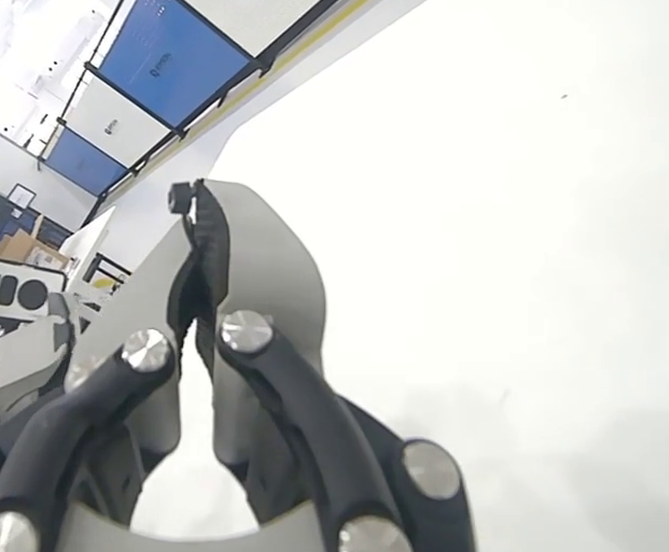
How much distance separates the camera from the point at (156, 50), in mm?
3264 millimetres
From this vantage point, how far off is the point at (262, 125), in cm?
69 centimetres
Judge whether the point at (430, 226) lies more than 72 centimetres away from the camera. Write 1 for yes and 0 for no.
0
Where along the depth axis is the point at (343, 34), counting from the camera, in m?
2.49 metres
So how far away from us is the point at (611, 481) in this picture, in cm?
21 centimetres
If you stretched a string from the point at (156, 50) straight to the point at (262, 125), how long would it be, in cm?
320 centimetres
